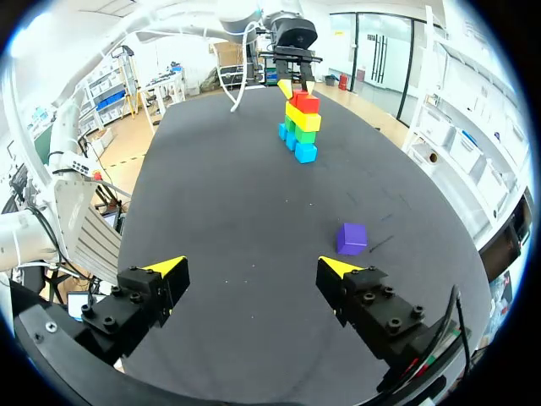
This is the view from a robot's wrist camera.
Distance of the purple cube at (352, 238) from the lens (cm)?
The depth is 18.4 cm.
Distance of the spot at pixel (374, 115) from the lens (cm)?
The depth is 234.0 cm.
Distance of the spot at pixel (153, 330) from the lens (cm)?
The depth is 13.9 cm.
